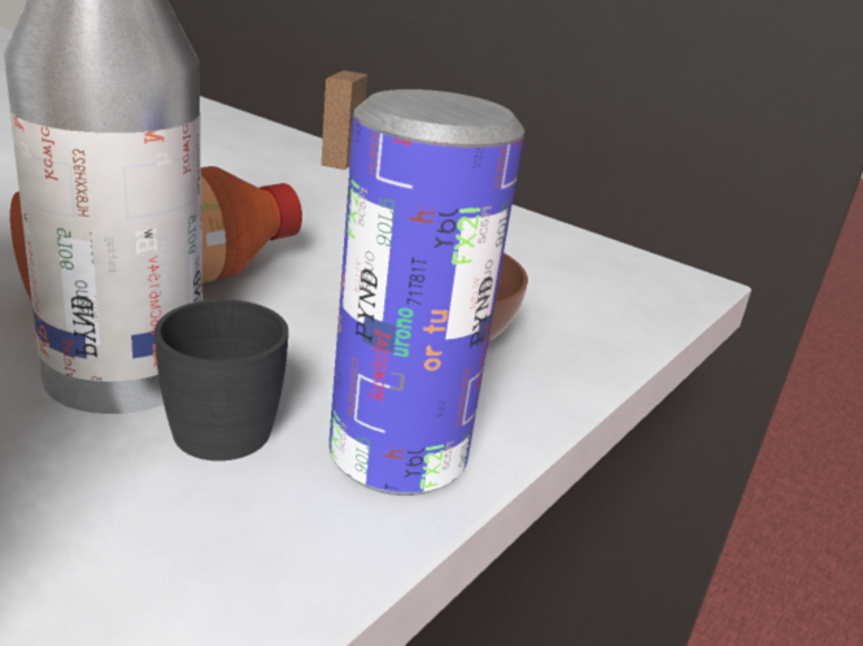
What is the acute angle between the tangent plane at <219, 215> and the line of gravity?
30 deg

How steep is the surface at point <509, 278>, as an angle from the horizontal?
80 deg

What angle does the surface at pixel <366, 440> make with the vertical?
0 deg

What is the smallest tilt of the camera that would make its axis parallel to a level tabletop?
28 deg

